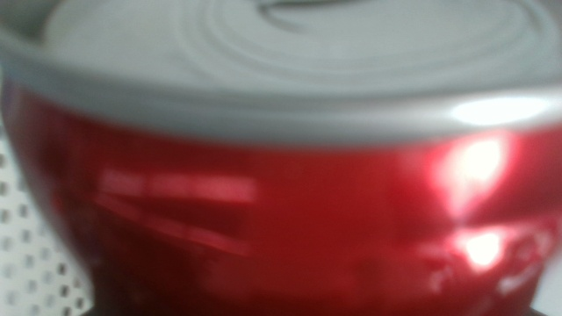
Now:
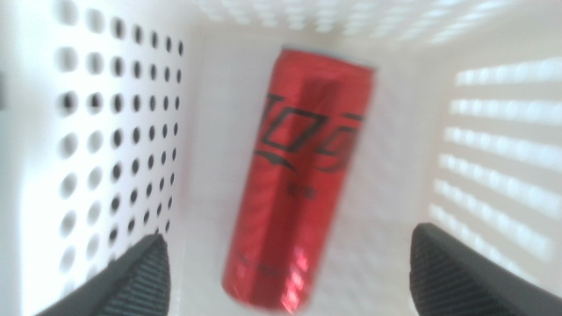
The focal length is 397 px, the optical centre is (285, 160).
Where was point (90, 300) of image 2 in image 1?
on the gripper
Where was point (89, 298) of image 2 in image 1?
on the gripper
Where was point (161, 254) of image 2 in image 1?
on the gripper
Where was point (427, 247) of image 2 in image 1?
on the gripper
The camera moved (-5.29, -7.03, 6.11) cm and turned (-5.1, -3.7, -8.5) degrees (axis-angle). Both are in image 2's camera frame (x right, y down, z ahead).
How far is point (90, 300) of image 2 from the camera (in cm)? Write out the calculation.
Same point in image 1: it moves with the camera, so can't triangulate
Depth ≈ 8.1 cm
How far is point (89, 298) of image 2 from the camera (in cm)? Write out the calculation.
Same point in image 1: it moves with the camera, so can't triangulate
Depth ≈ 8.1 cm
